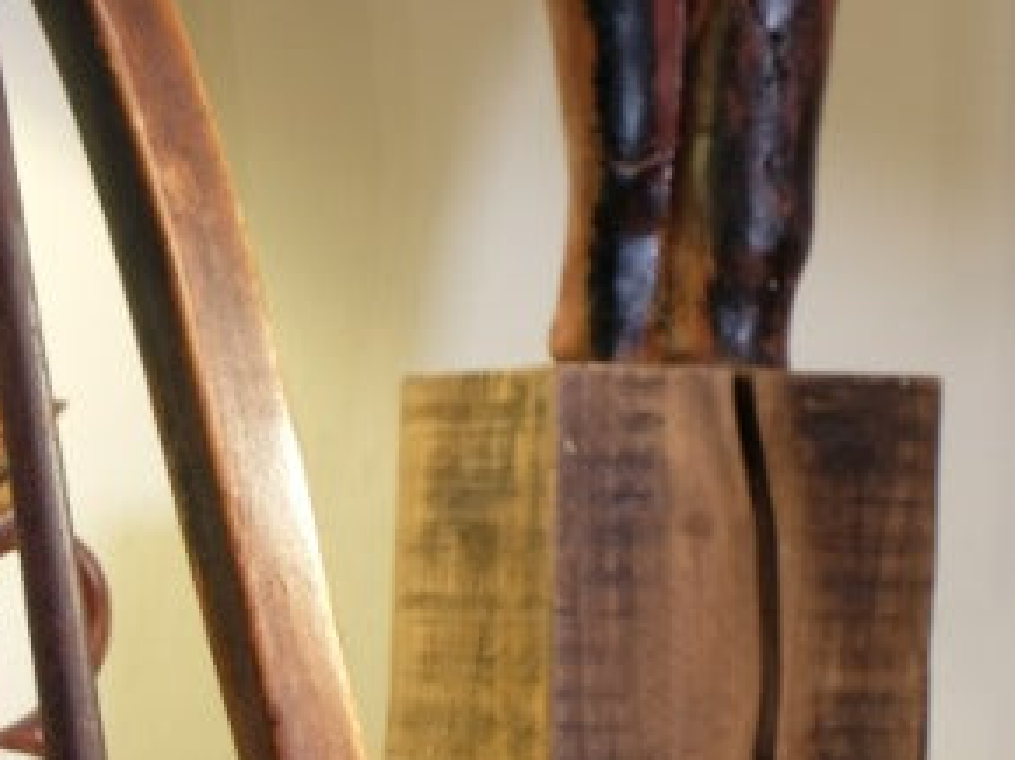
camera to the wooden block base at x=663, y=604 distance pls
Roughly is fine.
Approximately 182 centimeters.
